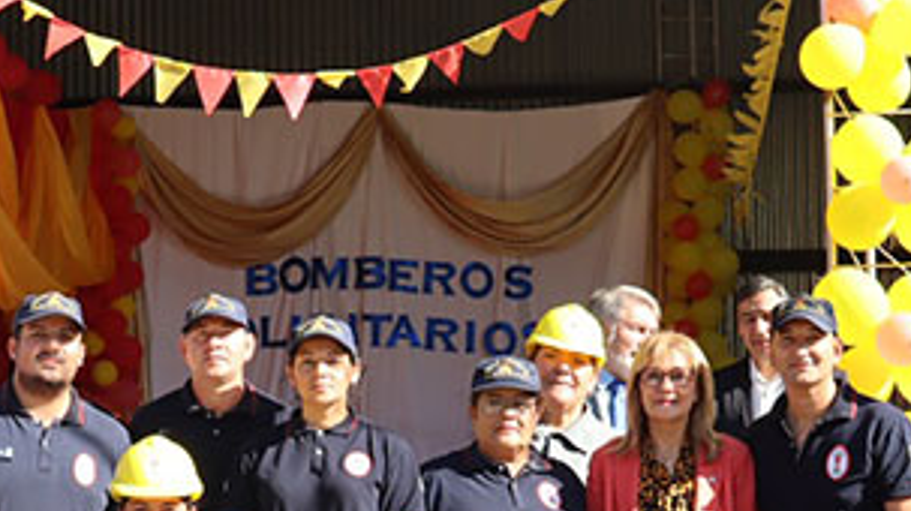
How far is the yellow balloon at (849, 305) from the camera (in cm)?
628.5
